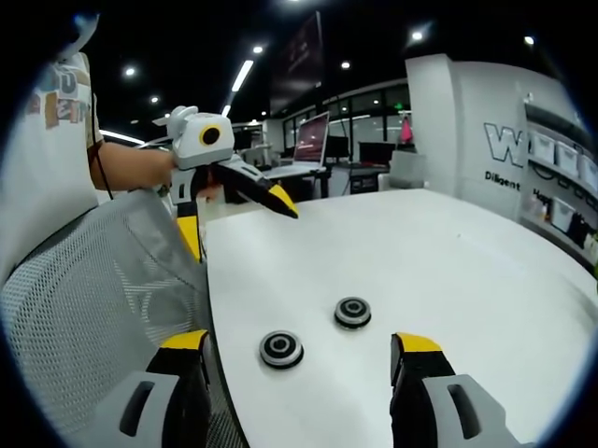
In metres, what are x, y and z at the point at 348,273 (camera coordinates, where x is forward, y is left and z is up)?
(0.310, -0.077, -0.059)

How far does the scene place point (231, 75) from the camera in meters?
2.334

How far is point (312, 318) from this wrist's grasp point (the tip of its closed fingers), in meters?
0.108

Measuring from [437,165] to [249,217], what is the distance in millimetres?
2253

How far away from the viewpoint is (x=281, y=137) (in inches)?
180.79

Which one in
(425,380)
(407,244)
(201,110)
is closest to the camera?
(425,380)

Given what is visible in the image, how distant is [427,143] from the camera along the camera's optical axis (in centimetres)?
182.5

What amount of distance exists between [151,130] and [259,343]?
5.208m

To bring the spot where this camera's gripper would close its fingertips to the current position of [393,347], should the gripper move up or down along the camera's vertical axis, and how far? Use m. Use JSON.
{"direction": "down", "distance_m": 0.026}

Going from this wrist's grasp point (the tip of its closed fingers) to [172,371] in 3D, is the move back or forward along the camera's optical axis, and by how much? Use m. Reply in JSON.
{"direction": "back", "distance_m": 0.048}

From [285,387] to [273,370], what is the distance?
2.4 cm

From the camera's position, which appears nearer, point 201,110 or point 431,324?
point 431,324

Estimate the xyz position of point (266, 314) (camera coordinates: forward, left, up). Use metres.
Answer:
(0.235, 0.044, -0.099)

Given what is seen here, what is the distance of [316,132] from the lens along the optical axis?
0.739m

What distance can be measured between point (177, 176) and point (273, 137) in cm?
497.8

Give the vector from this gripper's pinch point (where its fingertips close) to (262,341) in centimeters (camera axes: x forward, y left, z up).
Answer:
(5.1, 4.4, -4.4)

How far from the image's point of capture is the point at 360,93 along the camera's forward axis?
297.4 centimetres

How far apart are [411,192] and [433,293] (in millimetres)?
817

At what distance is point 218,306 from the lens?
0.801ft

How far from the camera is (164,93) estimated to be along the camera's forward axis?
2117 mm

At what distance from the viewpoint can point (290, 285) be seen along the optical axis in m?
0.288

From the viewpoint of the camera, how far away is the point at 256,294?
10.62 inches

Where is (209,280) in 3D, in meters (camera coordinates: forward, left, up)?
(0.298, 0.153, -0.073)

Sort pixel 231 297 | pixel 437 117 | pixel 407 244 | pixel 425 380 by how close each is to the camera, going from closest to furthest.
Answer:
pixel 425 380
pixel 231 297
pixel 407 244
pixel 437 117

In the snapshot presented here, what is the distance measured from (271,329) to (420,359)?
168 mm

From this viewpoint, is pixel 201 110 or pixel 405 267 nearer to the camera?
pixel 405 267

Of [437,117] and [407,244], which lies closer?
[407,244]
